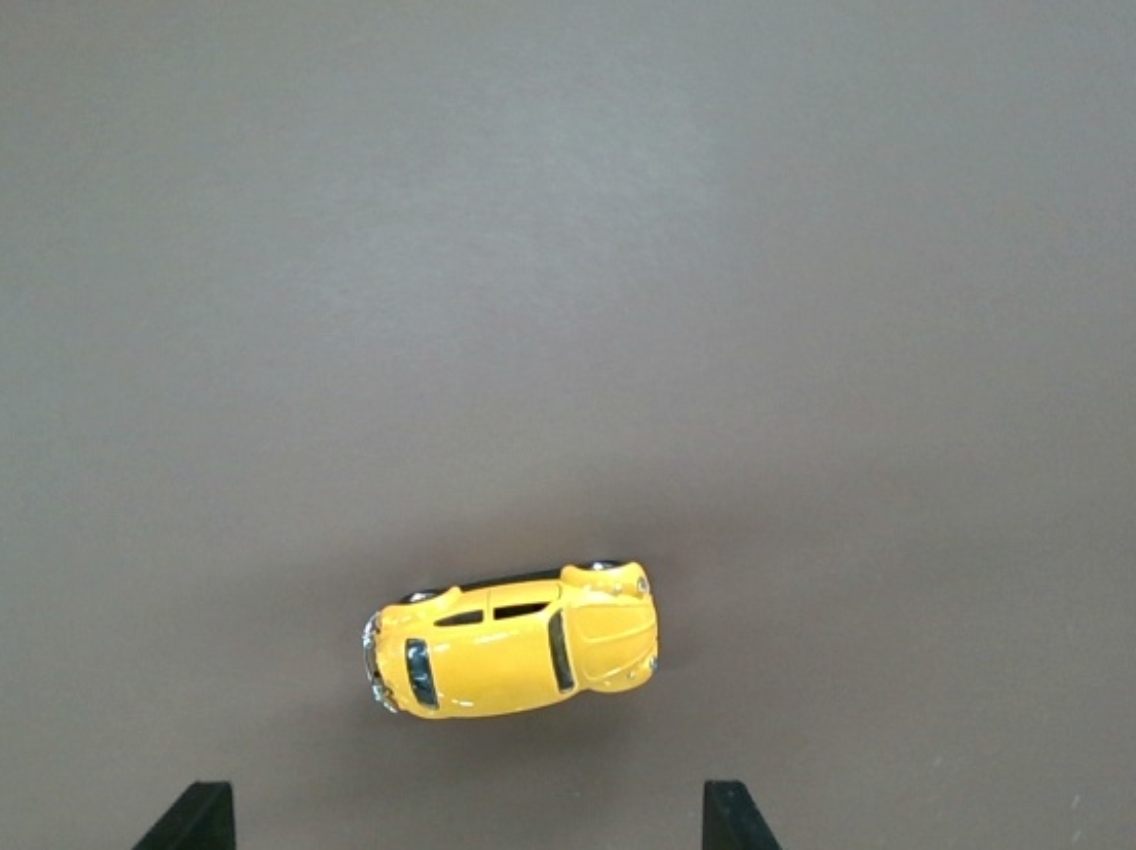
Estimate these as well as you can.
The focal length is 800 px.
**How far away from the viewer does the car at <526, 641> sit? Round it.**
Around 27 cm.

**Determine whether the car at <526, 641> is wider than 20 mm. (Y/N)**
Y

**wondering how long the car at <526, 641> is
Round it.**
Approximately 11 cm.

